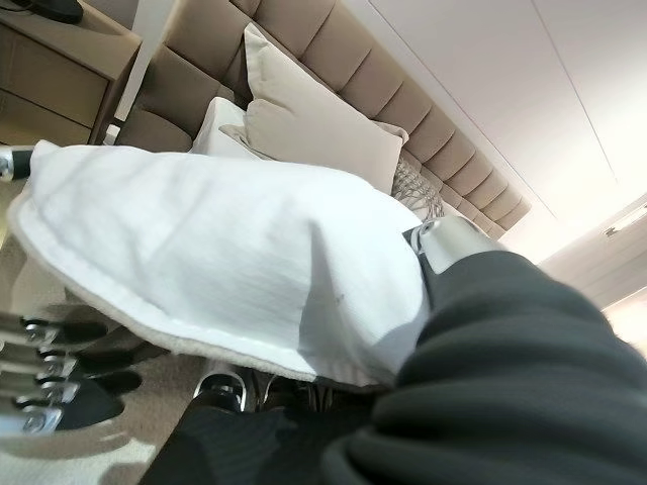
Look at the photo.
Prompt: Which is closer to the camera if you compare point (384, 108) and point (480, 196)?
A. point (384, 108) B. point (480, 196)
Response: A

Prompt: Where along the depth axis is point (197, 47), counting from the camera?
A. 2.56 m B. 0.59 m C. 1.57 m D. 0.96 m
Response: D

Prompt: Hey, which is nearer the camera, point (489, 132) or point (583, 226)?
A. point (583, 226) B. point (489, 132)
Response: B

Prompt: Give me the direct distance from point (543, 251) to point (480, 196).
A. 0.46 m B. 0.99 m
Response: B

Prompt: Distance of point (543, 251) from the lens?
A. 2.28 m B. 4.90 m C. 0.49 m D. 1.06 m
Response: A

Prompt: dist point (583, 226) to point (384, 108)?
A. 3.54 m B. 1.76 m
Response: B

